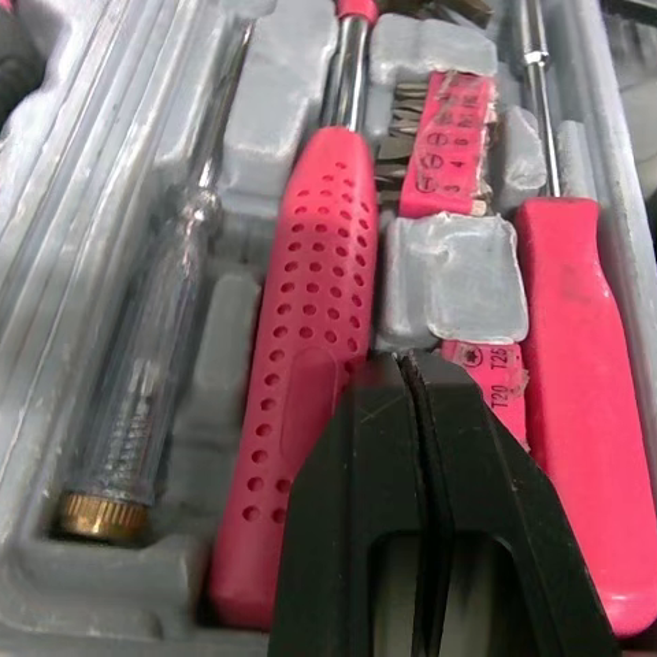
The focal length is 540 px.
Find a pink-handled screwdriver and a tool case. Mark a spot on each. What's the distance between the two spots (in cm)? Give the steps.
Pink-handled screwdriver: at (314, 325), depth ≈ 9.9 cm
Tool case: at (95, 149), depth ≈ 10.8 cm
Difference in the image plane ≈ 5.8 cm
Depth difference = 10.8 − 9.9 = 0.9 cm
Distance = √(difference in the image plane² + depth difference²) = √(5.8² + 0.9²) = 5.9 cm
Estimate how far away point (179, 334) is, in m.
0.101
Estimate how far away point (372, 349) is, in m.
0.110
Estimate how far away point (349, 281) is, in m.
0.105
